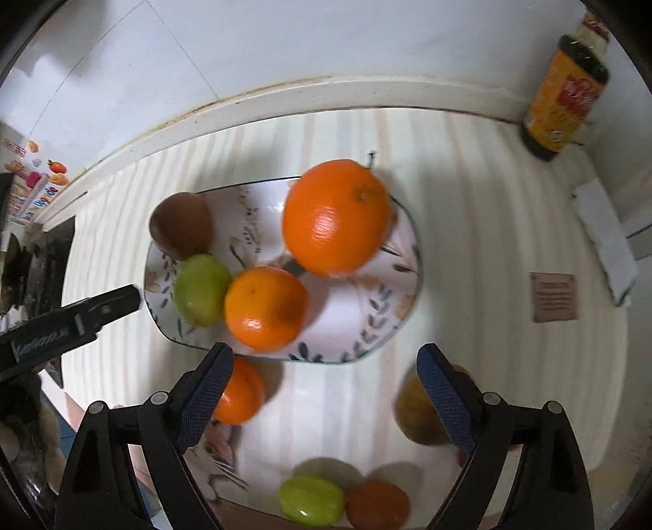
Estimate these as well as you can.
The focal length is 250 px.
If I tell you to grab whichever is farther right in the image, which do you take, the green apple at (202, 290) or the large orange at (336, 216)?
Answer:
The large orange
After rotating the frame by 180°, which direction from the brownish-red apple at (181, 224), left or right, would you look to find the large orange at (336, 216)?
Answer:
Left
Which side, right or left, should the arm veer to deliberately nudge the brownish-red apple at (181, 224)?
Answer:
Left
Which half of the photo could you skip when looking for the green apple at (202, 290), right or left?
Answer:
Right
